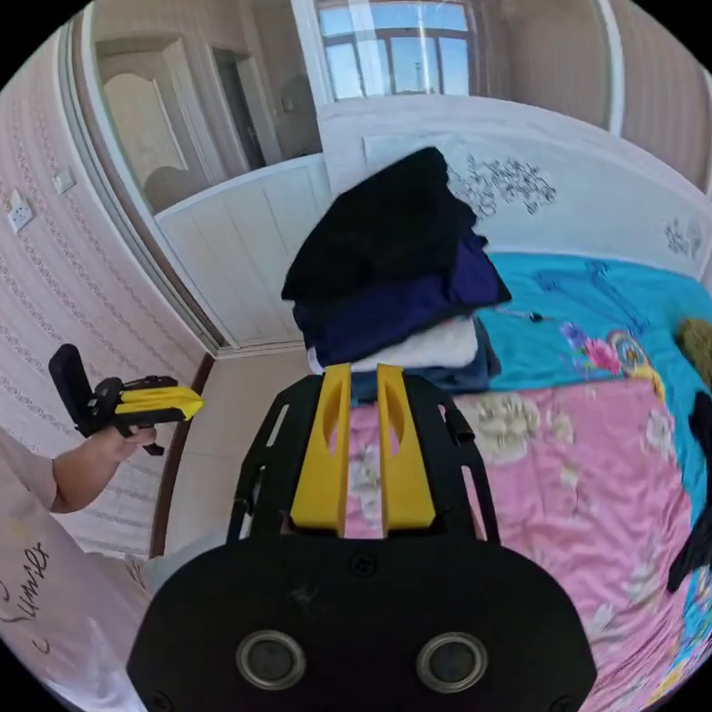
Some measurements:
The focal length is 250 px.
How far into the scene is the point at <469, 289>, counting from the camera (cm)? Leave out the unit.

31.7

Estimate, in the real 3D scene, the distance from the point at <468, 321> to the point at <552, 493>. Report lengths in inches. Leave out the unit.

13.3

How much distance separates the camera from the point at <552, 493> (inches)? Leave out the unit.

12.0

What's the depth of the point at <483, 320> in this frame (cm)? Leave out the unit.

56.9

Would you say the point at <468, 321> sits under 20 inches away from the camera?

yes

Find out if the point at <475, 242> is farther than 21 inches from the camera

no

